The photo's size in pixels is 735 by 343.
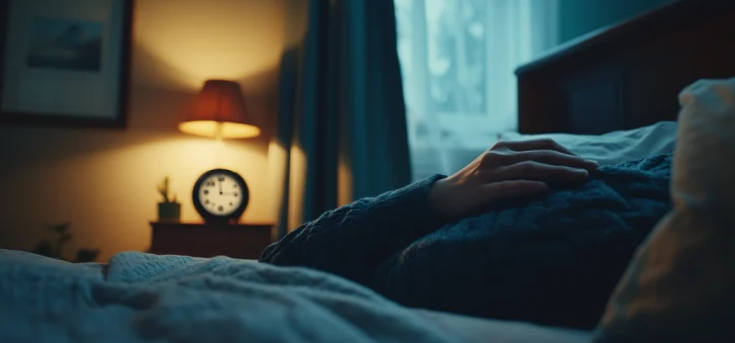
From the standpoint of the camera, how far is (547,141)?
2.25 ft

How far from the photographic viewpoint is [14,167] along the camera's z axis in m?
2.41

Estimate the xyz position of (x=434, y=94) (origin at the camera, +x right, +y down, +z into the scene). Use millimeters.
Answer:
(268, -309, 2528)

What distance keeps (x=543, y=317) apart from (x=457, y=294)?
0.08m

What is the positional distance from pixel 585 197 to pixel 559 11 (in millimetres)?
2336

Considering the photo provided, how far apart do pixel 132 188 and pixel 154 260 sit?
6.10ft

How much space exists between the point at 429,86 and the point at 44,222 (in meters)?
1.58

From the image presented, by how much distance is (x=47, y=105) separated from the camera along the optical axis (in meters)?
2.44

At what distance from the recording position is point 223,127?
2381 mm

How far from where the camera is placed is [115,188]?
2.47 meters

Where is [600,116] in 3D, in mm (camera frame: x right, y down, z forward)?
(612, -144, 1660)

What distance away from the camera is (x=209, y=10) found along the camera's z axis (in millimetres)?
2602

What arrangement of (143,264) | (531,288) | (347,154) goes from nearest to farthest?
1. (531,288)
2. (143,264)
3. (347,154)

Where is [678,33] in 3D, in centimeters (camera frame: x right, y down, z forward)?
(70, -31, 141)

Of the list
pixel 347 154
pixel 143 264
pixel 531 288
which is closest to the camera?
pixel 531 288

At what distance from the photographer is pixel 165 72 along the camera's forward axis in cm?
253

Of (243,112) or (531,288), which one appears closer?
(531,288)

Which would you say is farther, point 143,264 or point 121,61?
point 121,61

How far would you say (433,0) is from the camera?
8.37ft

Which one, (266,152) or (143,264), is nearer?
(143,264)

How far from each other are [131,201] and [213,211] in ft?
1.35

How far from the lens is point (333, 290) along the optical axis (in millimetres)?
453

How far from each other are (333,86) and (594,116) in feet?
3.44
